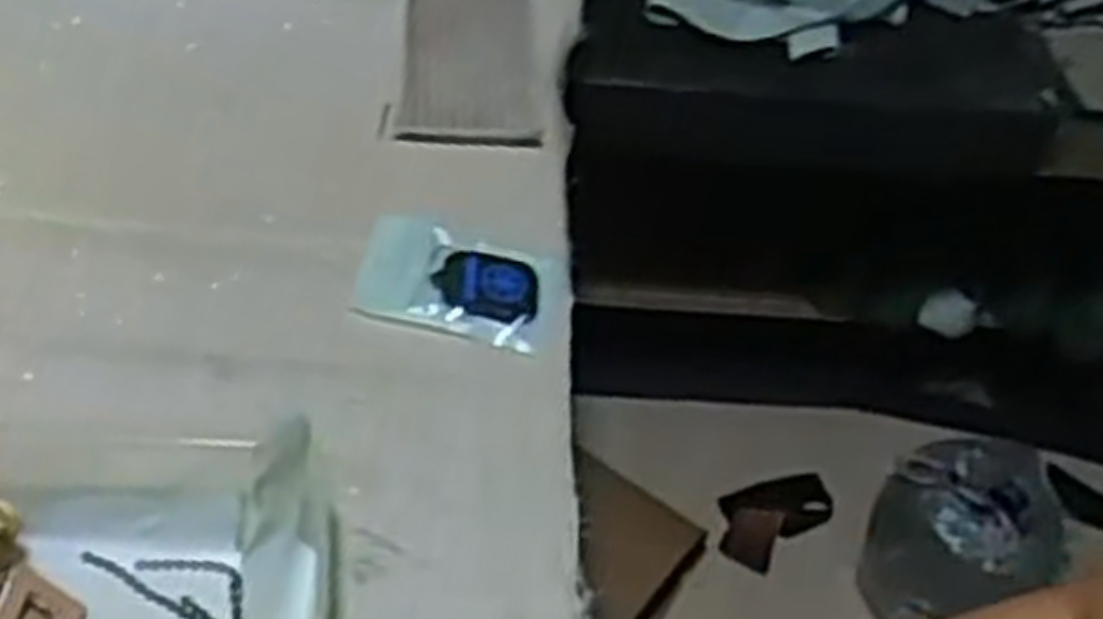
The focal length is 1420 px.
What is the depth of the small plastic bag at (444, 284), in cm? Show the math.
Edge pixels: (362, 259), (554, 308)
Physical size ~ 10.0 cm
Apparent size = sqrt((554 - 362)**2 + (308 - 259)**2) = 198 px
Depth = focal length * physical size / apparent size = 1420 * 10.0 / 198 = 71.7 cm
